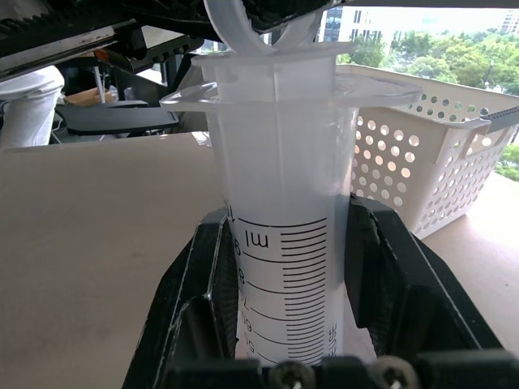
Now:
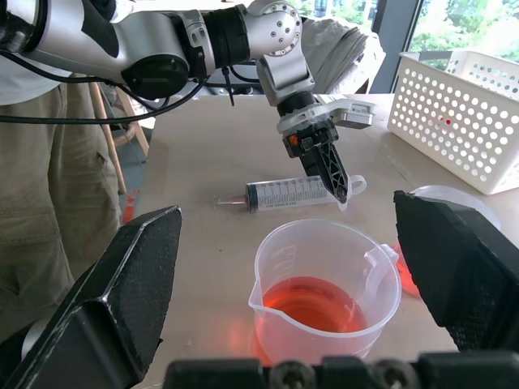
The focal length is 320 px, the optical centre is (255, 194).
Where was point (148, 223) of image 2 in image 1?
on the gripper
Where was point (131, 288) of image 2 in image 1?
on the gripper
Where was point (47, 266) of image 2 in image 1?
out of view
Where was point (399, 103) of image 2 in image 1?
hidden
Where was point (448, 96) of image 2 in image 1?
hidden
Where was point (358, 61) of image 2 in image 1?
hidden
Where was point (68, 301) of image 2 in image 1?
on the gripper
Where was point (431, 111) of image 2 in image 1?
hidden
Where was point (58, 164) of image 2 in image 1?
out of view
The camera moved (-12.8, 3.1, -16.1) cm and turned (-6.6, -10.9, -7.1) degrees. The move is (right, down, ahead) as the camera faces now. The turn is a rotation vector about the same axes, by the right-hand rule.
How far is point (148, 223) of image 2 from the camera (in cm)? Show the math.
In image 1: it moves with the camera, so can't triangulate
Depth ~ 7.8 cm
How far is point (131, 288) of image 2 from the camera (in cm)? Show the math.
In image 1: it moves with the camera, so can't triangulate
Depth ~ 6.6 cm
